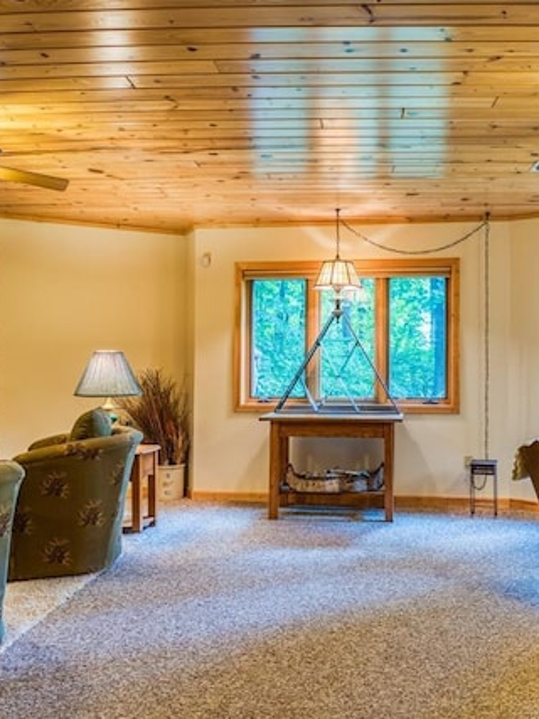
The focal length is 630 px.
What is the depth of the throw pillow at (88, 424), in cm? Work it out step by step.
Edges: (69, 433), (112, 427)
Physical span ≈ 24.3 cm
Apparent span = √((112 − 69)² + (433 − 427)²) = 43 px
Depth = focal length × physical span / apparent span = 630 × 24.3 / 43 = 356.0 cm
